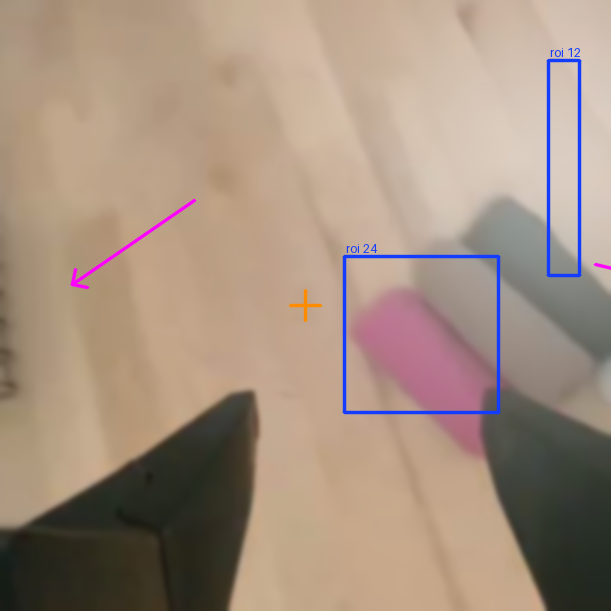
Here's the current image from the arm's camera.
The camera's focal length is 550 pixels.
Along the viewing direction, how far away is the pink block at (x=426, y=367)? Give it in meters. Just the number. 0.302
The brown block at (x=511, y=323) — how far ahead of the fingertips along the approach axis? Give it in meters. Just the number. 0.169
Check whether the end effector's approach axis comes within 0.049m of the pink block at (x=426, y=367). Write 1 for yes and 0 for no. 0
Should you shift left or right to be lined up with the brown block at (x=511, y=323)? right
